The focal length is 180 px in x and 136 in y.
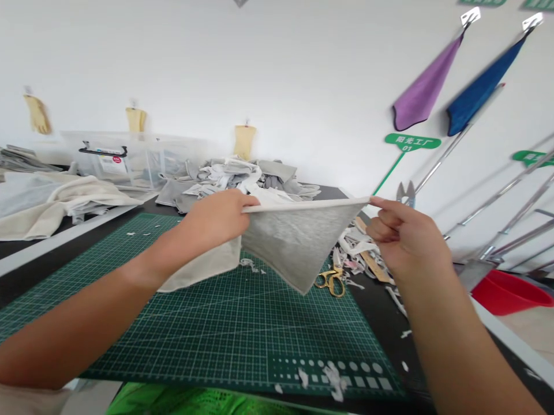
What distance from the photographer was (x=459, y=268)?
5.865ft

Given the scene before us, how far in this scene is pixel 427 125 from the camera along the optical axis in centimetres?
114.4

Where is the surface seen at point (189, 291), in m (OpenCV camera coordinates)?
(-0.172, 0.220, 0.330)

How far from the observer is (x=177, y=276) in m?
0.27

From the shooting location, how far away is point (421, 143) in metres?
1.25

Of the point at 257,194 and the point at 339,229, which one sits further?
the point at 257,194

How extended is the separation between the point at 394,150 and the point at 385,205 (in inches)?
48.58

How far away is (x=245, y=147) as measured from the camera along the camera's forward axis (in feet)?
3.82

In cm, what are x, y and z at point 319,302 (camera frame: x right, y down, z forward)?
(8.3, 25.7, 38.1)

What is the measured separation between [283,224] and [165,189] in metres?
0.60

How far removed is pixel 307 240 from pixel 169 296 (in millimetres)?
293

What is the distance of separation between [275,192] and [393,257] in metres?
0.54

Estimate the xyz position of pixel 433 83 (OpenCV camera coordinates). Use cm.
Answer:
(73.9, -79.6, 96.5)

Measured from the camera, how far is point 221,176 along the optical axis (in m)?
0.70

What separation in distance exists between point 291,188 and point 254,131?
1.914ft

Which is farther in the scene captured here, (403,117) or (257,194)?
(403,117)

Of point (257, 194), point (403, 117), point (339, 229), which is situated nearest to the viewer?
point (339, 229)

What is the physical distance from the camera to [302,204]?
0.29 meters

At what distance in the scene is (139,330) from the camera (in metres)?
0.25

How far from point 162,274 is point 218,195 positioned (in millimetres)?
140

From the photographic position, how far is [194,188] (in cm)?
69.2

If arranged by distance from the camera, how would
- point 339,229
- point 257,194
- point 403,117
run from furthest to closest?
point 403,117 → point 257,194 → point 339,229
